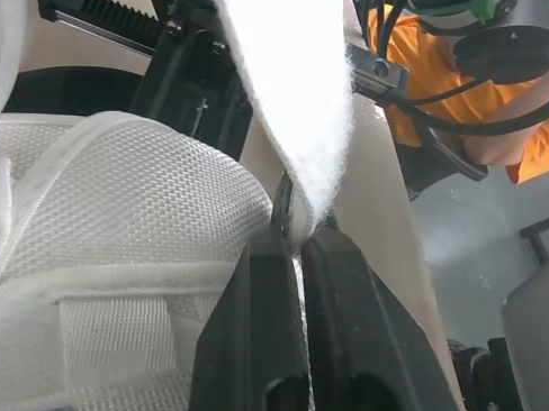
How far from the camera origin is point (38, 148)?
9.2cm

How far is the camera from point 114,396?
0.245ft

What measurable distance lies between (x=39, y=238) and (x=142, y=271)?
0.020 meters

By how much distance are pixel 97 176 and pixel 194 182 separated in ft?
0.070

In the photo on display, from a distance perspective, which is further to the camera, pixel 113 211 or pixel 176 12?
pixel 176 12

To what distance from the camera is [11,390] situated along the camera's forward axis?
0.227 ft

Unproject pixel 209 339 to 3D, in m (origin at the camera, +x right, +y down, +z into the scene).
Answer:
(-0.009, 0.019, 0.062)

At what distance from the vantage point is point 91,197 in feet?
0.294

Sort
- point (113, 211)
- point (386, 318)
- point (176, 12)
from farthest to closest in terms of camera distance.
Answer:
point (176, 12), point (113, 211), point (386, 318)

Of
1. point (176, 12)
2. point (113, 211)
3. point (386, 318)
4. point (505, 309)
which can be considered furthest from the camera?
point (505, 309)

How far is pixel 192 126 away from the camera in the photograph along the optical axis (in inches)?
4.99

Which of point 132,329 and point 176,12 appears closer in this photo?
point 132,329

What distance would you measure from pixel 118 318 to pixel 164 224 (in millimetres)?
23

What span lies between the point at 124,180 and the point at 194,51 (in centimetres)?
5.4

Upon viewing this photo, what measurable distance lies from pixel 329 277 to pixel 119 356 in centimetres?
4.1

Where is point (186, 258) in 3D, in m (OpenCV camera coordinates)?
(-0.019, 0.012, 0.095)

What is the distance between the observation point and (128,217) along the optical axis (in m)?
0.092

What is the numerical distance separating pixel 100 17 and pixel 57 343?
0.113m

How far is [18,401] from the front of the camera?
68mm

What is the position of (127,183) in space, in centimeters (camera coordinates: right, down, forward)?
(-3.1, -0.5, 9.4)

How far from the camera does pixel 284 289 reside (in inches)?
2.65

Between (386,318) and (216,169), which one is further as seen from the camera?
(216,169)

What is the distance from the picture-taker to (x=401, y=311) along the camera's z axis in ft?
0.227
